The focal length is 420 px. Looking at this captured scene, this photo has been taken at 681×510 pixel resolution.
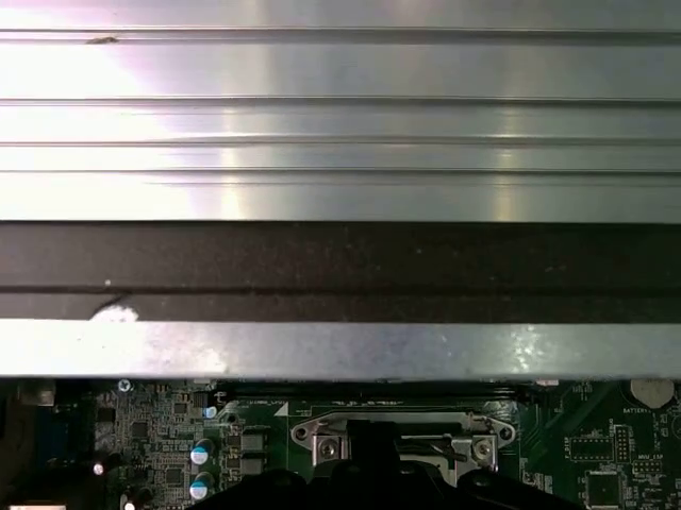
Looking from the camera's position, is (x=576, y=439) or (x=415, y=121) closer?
(x=576, y=439)

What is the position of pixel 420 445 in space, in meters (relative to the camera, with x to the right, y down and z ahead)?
(0.037, 0.082, 0.187)

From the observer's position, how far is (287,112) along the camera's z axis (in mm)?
232

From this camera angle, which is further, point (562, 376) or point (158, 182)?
point (158, 182)

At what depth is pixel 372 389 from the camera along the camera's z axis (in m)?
0.19

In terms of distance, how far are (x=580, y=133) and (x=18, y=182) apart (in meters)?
0.31

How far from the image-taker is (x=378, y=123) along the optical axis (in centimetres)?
23.1

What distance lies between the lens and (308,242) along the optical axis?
0.163 feet

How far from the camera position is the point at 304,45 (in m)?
0.23

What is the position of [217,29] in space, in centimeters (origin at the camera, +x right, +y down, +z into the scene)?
(-6.8, -13.1, 23.6)

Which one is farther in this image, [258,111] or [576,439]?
[258,111]

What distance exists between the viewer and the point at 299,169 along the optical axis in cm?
22.9

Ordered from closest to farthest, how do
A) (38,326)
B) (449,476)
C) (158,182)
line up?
(38,326)
(449,476)
(158,182)

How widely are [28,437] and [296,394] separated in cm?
11.4

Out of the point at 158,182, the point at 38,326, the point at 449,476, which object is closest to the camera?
the point at 38,326

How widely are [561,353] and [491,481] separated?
0.07m

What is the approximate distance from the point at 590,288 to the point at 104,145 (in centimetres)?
25.2

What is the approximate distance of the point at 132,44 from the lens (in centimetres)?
23.6

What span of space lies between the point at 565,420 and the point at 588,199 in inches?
4.59

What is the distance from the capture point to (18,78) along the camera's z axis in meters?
0.23

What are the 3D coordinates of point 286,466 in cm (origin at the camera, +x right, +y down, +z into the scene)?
(-2.4, 9.5, 19.2)

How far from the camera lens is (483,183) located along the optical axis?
229 mm
